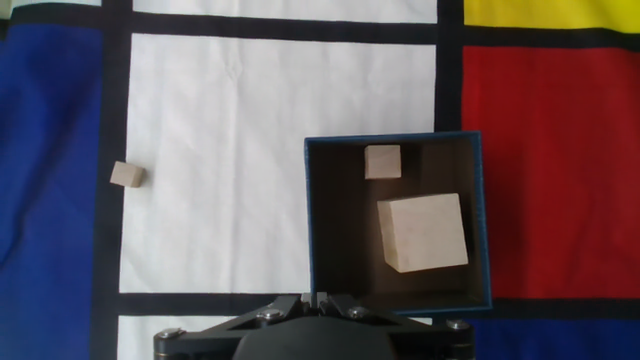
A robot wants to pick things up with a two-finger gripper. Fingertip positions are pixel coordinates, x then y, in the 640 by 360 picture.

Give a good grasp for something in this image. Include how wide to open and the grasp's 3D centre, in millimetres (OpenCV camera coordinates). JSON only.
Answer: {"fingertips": [[106, 169], [151, 180]], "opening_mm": 42, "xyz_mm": [-180, -1, 421]}

